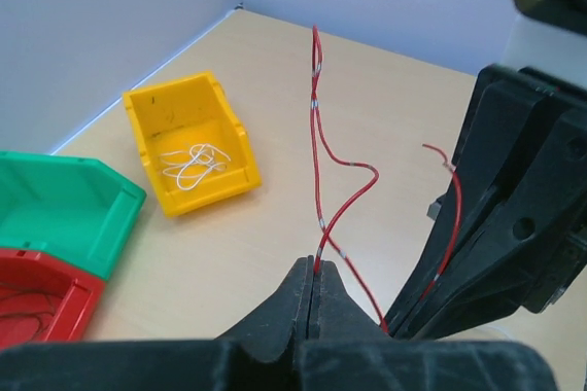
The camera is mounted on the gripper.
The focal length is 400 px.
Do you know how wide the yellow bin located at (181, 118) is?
About 12.0 cm
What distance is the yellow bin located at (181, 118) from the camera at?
About 56.8 cm
